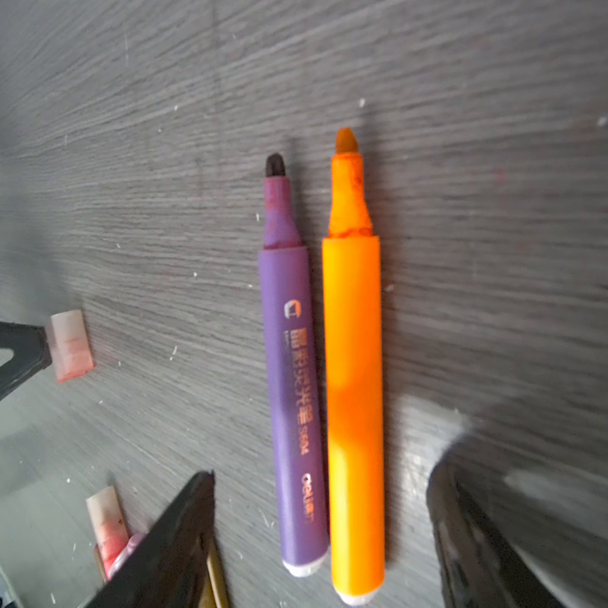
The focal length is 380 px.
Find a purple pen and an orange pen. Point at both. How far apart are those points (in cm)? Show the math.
Purple pen: pixel (293, 379), depth: about 11.1 cm
Orange pen: pixel (354, 379), depth: about 9.7 cm
Gap in the image plane: about 1.7 cm
Depth gap = 11.1 - 9.7 = 1.4 cm
Straight-line distance = sqrt(gap in the image plane^2 + depth gap^2) = sqrt(1.7^2 + 1.4^2) = 2.2 cm
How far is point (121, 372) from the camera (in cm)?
20.8
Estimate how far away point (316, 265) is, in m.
0.12
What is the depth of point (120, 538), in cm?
22.6
